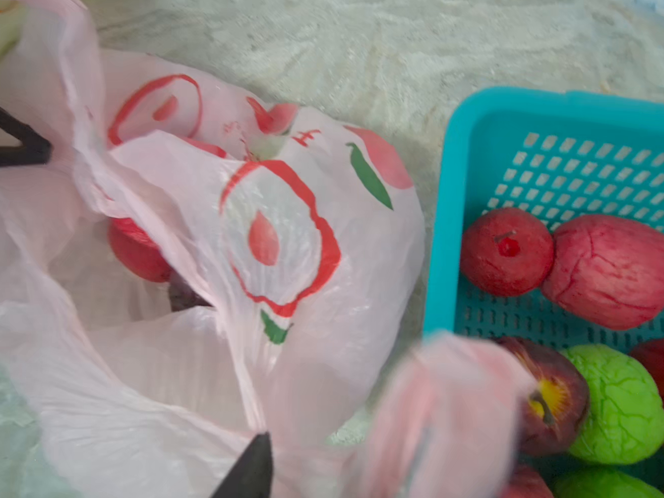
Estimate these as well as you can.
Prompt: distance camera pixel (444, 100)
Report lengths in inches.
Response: 12.1in

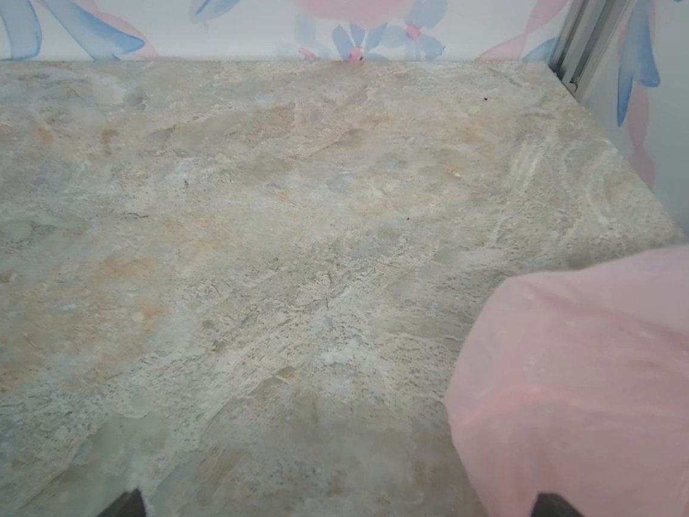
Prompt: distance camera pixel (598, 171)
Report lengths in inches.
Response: 11.7in

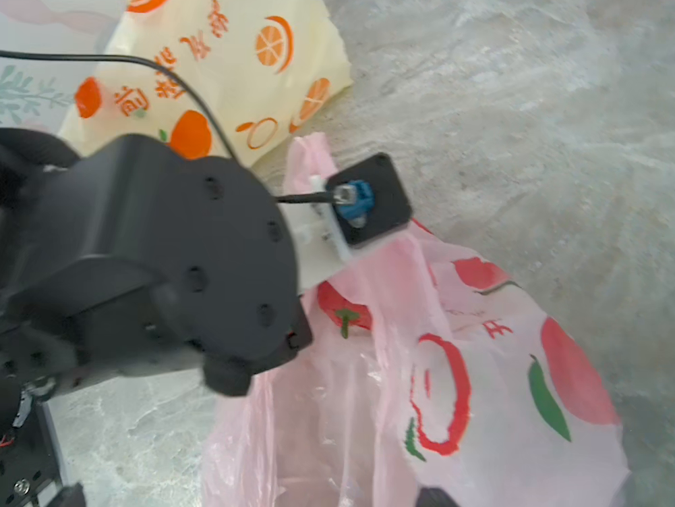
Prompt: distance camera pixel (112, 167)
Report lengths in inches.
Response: 4.3in

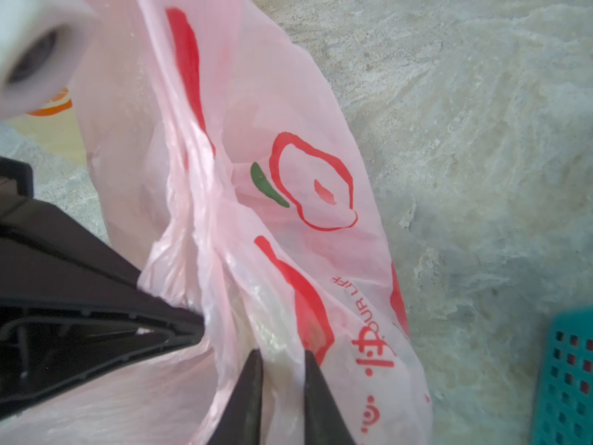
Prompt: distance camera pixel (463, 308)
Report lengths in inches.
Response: 7.9in

